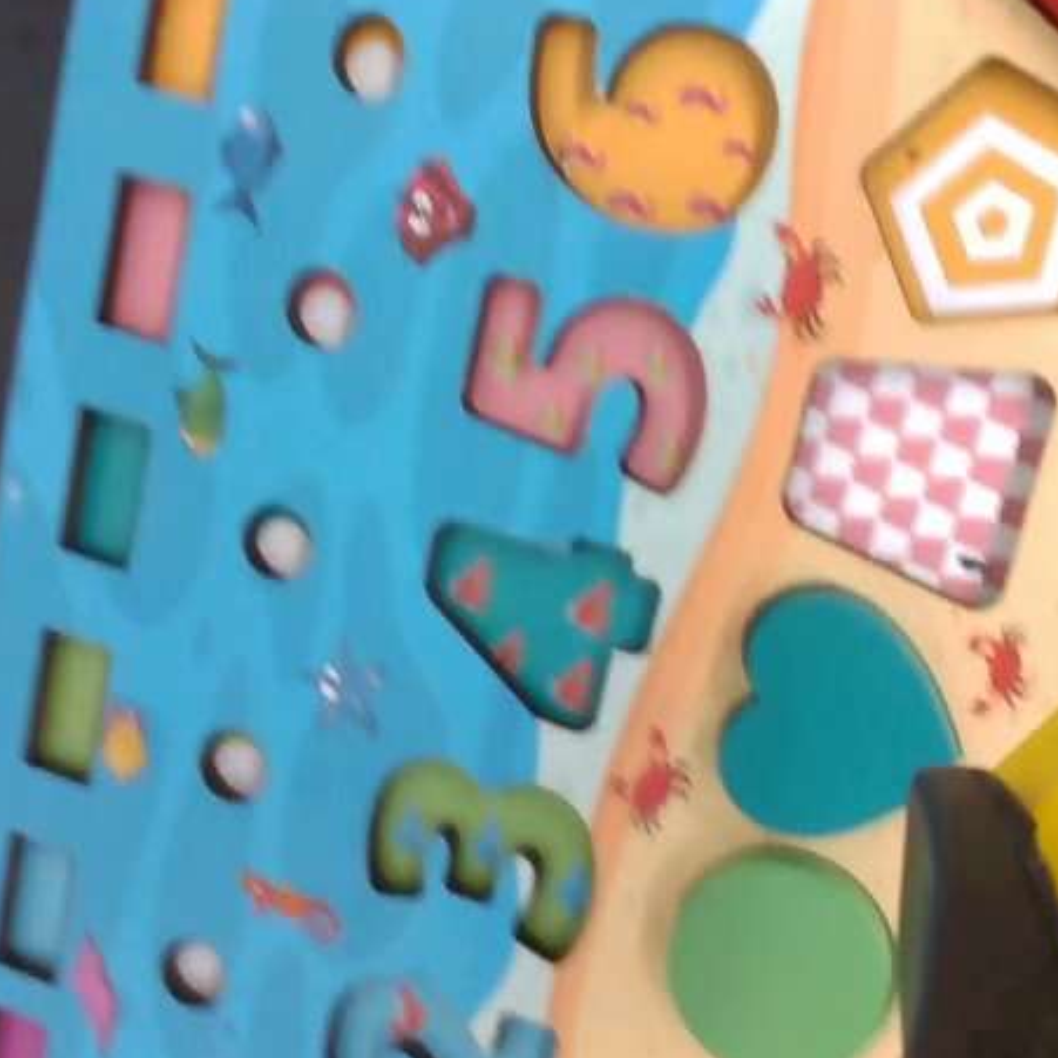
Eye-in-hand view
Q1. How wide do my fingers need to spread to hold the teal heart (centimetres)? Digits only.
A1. 3.7

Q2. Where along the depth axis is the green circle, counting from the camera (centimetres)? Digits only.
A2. 22.2

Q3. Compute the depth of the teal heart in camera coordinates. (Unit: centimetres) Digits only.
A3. 21.6

